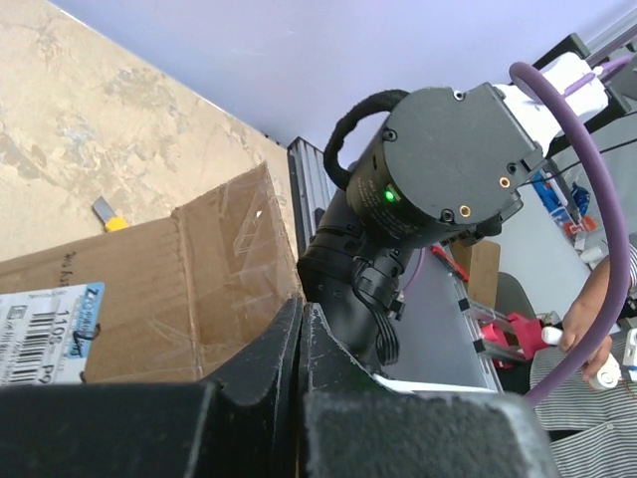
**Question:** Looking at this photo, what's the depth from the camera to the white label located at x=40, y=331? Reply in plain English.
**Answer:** From where the picture was taken, the white label located at x=40, y=331 is about 205 millimeters away.

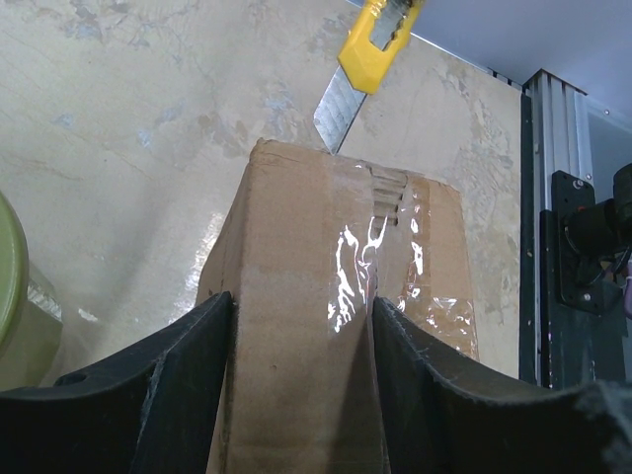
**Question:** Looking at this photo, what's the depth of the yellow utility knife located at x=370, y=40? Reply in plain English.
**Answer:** From where the picture was taken, the yellow utility knife located at x=370, y=40 is about 155 millimeters away.

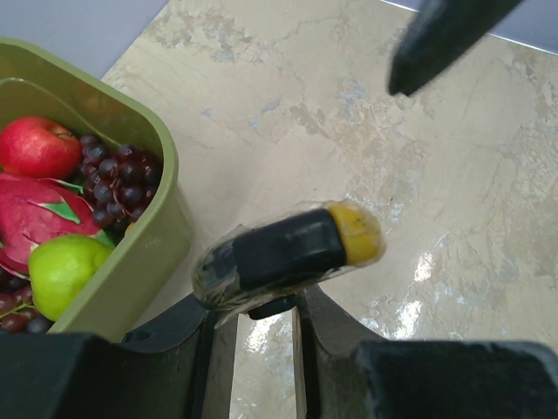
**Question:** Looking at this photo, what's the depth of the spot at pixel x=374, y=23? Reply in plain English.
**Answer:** From where the picture was taken, the spot at pixel x=374, y=23 is about 564 millimeters away.

